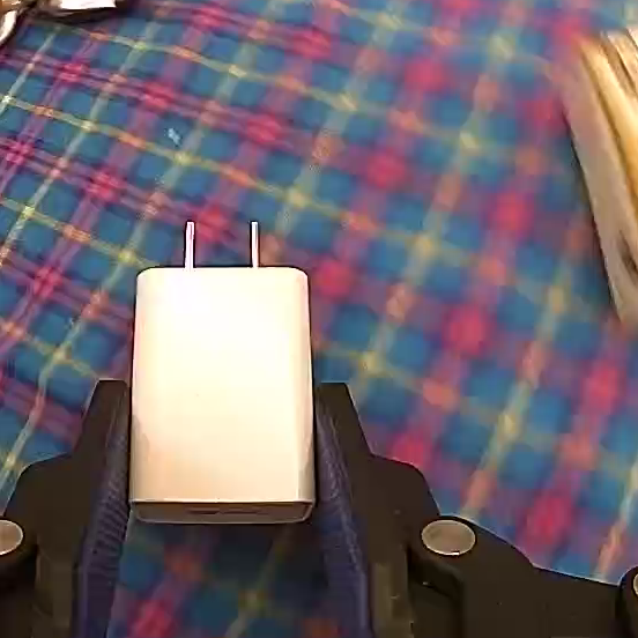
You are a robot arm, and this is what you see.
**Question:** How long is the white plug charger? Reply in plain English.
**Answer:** Taking its longest dimension, the white plug charger measures about 4.3 centimetres.

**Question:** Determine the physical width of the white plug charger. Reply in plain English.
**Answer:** To fit around the white plug charger, the fingers should spread 3.0 centimetres.

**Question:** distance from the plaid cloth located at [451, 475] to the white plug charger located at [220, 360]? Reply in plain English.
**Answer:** The segment joining the plaid cloth and the white plug charger has a length of 4.8 centimetres.

